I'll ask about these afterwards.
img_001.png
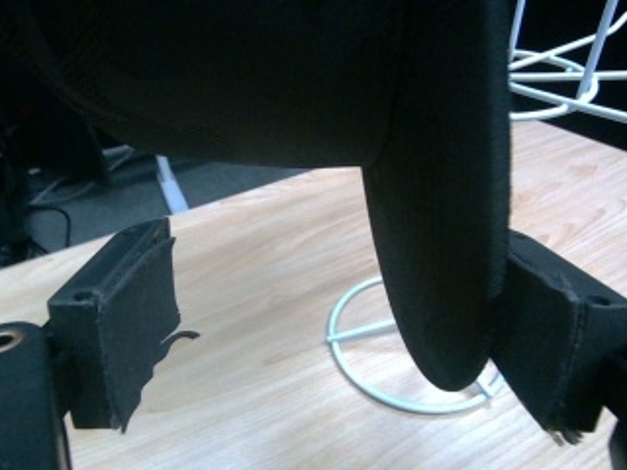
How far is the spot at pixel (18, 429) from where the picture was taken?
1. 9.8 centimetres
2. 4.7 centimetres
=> 2.
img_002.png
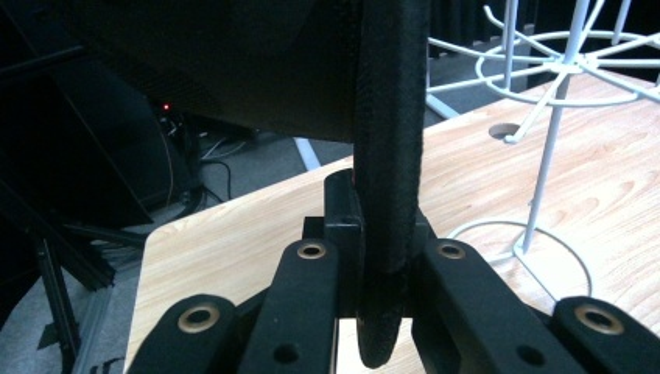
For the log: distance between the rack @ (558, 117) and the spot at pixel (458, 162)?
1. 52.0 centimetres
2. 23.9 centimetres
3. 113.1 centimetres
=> 2.
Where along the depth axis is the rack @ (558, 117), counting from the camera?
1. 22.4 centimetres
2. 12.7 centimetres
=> 1.
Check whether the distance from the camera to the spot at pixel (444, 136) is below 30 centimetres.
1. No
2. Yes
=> 1.
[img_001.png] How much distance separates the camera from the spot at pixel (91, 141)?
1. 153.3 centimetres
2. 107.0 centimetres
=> 1.
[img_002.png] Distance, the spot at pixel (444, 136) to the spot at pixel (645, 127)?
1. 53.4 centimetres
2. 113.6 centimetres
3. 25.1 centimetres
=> 3.
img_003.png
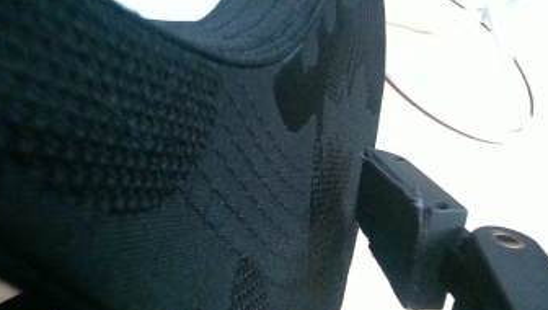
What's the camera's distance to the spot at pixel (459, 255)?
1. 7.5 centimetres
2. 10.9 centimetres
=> 1.
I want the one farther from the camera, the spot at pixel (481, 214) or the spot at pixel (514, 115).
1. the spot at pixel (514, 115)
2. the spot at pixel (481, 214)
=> 1.
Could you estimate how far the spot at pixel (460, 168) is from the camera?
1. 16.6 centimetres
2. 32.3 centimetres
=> 1.
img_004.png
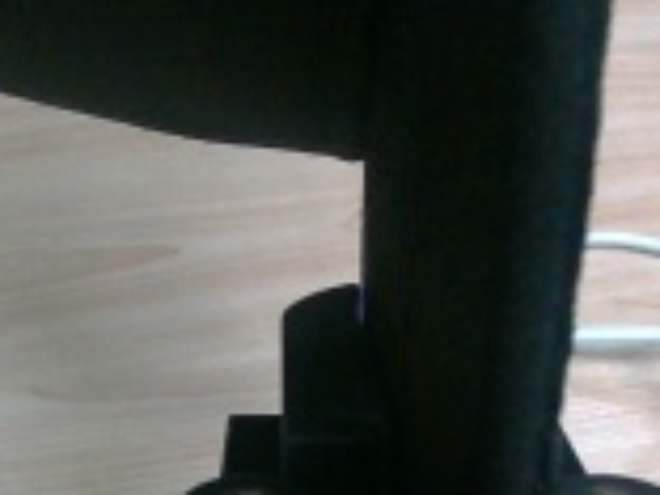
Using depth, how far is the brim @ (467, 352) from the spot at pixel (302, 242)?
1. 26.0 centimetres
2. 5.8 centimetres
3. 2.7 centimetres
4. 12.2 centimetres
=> 1.
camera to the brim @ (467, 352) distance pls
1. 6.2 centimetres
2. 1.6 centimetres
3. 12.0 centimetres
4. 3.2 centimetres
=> 1.
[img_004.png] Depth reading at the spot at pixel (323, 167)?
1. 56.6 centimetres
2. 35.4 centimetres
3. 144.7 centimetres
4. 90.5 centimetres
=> 2.
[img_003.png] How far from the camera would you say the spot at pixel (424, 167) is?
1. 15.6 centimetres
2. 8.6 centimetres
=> 1.
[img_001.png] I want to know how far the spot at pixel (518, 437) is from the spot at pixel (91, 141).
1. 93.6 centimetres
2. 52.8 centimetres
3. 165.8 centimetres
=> 3.
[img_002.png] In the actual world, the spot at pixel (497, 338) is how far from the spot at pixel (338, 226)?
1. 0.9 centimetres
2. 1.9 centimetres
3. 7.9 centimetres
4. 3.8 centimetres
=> 4.
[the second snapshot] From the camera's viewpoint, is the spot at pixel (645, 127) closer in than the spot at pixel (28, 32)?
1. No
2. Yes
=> 2.
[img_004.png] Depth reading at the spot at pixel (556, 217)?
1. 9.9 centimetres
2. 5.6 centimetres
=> 2.
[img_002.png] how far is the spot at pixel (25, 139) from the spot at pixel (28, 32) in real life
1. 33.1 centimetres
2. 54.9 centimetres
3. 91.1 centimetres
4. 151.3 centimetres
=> 1.
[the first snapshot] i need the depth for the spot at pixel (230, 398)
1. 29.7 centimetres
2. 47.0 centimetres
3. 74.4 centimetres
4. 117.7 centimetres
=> 1.
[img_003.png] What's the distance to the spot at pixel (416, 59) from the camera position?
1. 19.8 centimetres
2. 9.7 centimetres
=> 1.
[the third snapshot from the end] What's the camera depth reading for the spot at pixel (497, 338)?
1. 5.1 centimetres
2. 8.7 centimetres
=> 1.
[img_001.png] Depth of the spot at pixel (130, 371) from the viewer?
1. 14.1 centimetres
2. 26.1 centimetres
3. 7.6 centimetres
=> 3.
